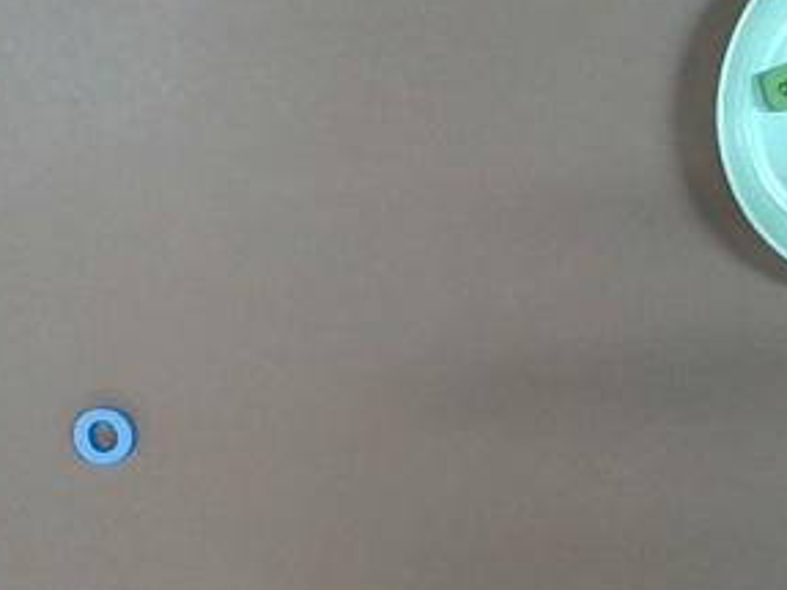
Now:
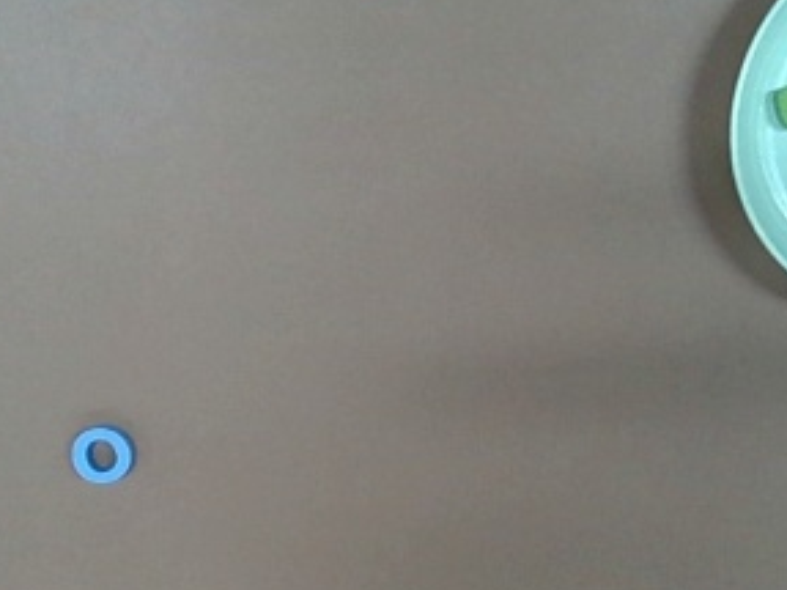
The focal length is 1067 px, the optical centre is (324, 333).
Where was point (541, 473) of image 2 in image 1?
[535, 451]
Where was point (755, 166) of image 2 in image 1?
[741, 147]
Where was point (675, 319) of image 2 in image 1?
[666, 299]
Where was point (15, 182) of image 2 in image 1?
[16, 168]
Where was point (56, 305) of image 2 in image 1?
[57, 289]
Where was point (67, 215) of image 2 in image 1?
[68, 200]
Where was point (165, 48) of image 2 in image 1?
[163, 35]
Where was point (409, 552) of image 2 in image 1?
[406, 531]
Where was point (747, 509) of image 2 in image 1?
[738, 485]
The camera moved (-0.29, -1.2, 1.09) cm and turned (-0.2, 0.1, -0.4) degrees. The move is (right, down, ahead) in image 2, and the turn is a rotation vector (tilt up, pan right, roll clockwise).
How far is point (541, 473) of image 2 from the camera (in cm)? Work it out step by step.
In image 1: (535, 451)
Lens distortion: small
Without the rotation = (535, 451) rotated by (0.2, -0.1, 0.4) degrees = (532, 449)
Parallax in y = 449 - 473 = -24 px
Pixels from centre = 449 - 333 = 116 px
Depth = (focal length * move down - pixels from centre * move ahead) / parallax = (1067 * (-1.2) - 116 * 1.09) / (-24) = (-1280.4 - 126.44) / (-24) = -1406.84 / (-24) = 58.6 cm
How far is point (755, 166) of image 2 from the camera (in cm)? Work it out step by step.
In image 1: (741, 147)
Lens distortion: small
Without the rotation = (741, 147) rotated by (0.2, -0.1, 0.4) degrees = (740, 146)
Parallax in y = 146 - 166 = -20 px
Pixels from centre = 146 - 333 = -187 px
Depth = (focal length * move down - pixels from centre * move ahead) / parallax = (1067 * (-1.2) - (-187) * 1.09) / (-20) = (-1280.4 - (-203.83)) / (-20) = -1076.57 / (-20) = 53.8 cm
